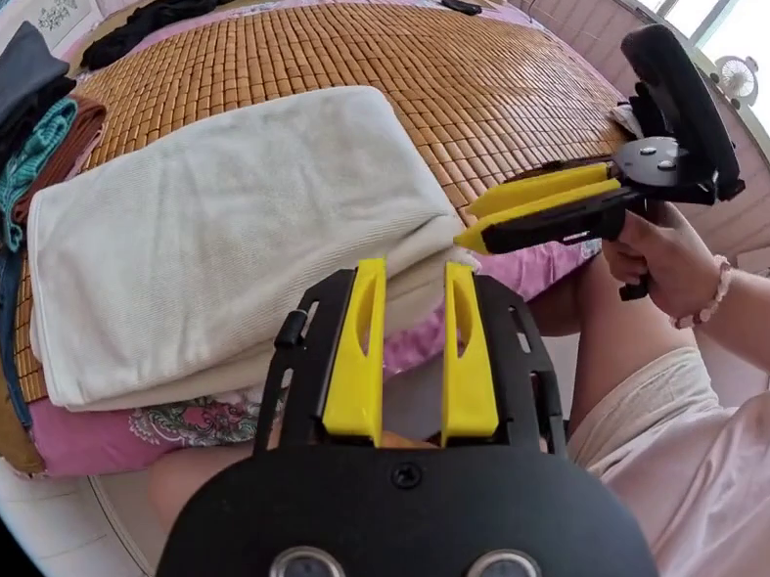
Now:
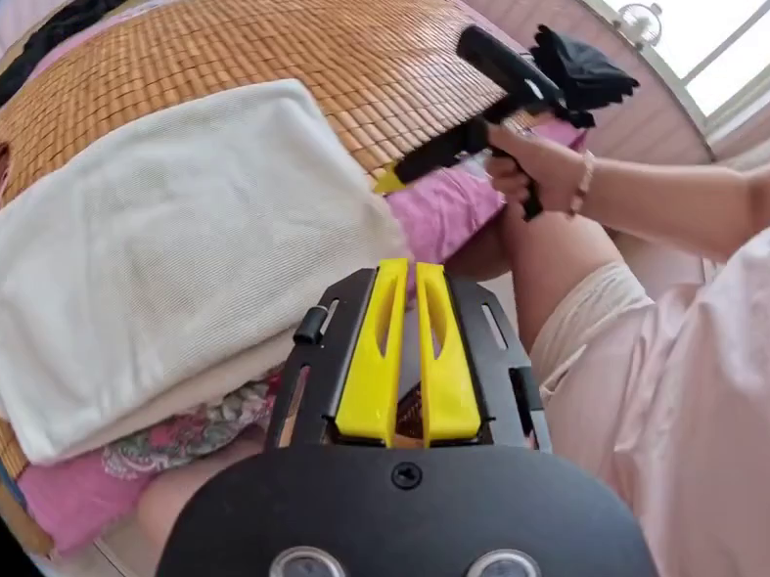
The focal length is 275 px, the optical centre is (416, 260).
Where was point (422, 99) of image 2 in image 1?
[518, 140]
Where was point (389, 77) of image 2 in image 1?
[488, 114]
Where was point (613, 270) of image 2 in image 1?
[686, 355]
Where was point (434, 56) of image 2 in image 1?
[534, 96]
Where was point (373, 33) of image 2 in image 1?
[476, 67]
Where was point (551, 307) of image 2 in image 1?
[614, 382]
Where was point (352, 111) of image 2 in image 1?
[448, 145]
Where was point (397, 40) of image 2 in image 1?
[499, 76]
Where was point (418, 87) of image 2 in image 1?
[515, 127]
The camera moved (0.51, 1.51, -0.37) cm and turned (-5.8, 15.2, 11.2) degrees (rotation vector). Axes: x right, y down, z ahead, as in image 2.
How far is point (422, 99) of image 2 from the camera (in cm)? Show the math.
In image 1: (518, 140)
Lens distortion: too large to triangulate
Depth by eye ≈ 50.2 cm
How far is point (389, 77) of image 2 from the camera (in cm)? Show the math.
In image 1: (488, 114)
Lens distortion: too large to triangulate
Depth by eye ≈ 49.2 cm
